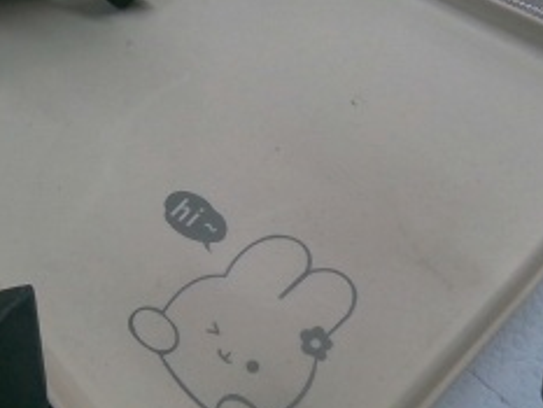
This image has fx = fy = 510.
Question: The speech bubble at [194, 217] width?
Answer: About 1.7 cm.

